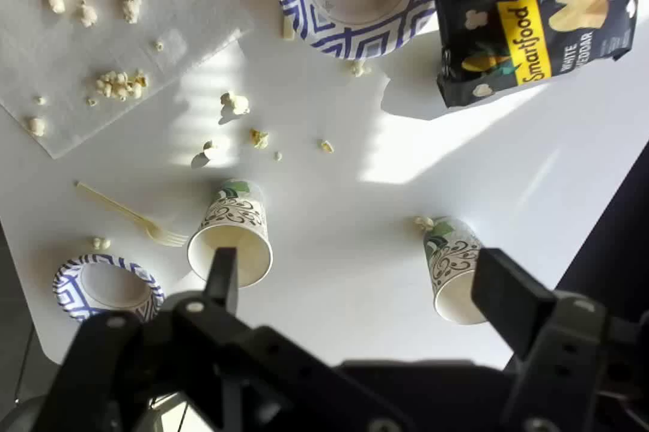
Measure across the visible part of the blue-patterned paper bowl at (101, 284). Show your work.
Physical size ≈ 15.1 cm
Opposite edges: (53, 286), (161, 288)
Apparent size = √((161 − 53)² + (288 − 286)²) = 108 px
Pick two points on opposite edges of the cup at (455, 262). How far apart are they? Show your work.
Physical size ≈ 12.7 cm
Opposite edges: (448, 217), (465, 324)
Apparent size = √((465 − 448)² + (324 − 217)²) = 108 px
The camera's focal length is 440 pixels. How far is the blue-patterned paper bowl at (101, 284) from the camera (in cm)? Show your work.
Depth = focal length × physical size ÷ apparent size = 440 × 15.1 ÷ 108 = 61.5 cm
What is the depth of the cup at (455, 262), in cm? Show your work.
Depth = focal length × physical size ÷ apparent size = 440 × 12.7 ÷ 108 = 51.7 cm
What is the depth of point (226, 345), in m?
0.09
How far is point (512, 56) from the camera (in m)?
0.38
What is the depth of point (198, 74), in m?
0.46
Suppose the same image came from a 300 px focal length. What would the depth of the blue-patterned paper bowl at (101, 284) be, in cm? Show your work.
Depth = focal length × physical size ÷ apparent size = 300 × 15.1 ÷ 108 = 41.9 cm
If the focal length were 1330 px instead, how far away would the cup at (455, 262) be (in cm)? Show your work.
Depth = focal length × physical size ÷ apparent size = 1330 × 12.7 ÷ 108 = 156.4 cm
